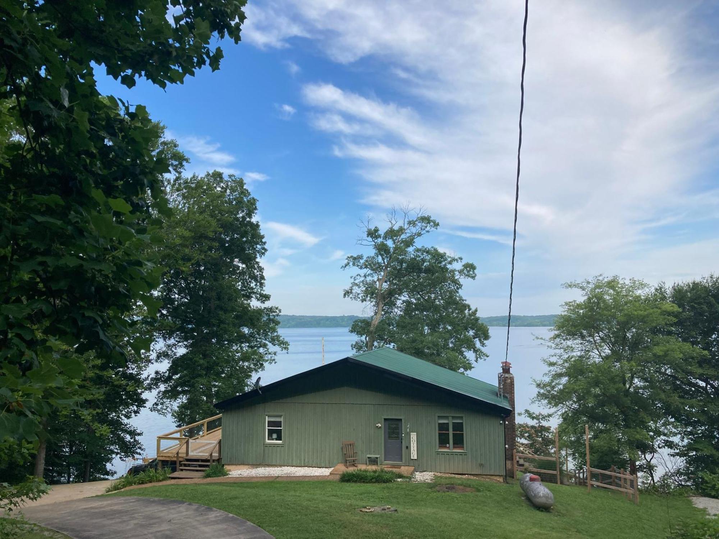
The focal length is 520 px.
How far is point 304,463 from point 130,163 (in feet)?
61.8

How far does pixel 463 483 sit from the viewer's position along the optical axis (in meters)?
18.2

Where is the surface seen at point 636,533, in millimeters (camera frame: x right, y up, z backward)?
(7904, -7545, -14867)

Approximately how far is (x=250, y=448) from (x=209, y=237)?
14.0 metres

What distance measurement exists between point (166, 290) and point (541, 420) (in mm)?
25240

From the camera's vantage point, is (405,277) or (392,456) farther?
(405,277)

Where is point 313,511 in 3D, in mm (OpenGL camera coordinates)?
(-1140, -6024, -12945)

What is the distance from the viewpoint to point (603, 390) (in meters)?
28.1

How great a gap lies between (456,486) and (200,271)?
70.9ft

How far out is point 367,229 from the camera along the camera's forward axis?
1724 inches

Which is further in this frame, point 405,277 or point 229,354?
point 405,277

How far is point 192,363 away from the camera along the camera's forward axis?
31.0 meters

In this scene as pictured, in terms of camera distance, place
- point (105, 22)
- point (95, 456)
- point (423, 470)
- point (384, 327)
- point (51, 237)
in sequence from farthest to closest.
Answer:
point (384, 327), point (95, 456), point (423, 470), point (105, 22), point (51, 237)

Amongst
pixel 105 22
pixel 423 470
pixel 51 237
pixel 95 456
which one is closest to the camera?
pixel 51 237

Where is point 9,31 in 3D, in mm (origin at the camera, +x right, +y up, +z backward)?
(-2864, 1952, -4258)

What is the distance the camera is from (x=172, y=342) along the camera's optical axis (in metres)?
33.5

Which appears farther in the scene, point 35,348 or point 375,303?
point 375,303

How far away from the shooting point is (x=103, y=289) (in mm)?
4602

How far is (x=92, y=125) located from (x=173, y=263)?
23103 mm

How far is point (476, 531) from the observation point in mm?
11633

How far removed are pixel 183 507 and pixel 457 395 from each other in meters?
11.1

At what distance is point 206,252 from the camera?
104 ft

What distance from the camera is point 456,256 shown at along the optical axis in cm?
4253
